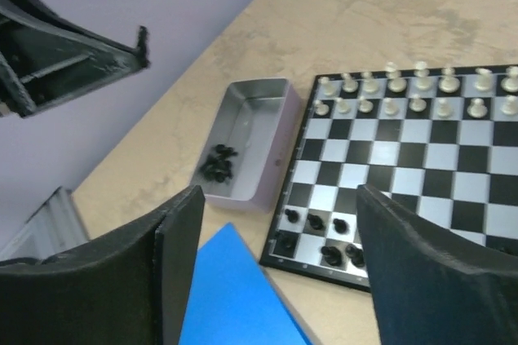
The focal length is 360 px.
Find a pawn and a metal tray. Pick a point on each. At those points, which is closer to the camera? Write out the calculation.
Pawn: pixel (476, 110), depth ~ 39.1 cm
Metal tray: pixel (260, 106), depth ~ 56.9 cm
Compare the depths: 39.1 < 56.9
Closer: pawn
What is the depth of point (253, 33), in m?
0.676
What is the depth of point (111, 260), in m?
0.071
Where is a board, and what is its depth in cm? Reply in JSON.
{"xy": [455, 165], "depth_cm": 37.8}
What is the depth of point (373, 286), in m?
0.120
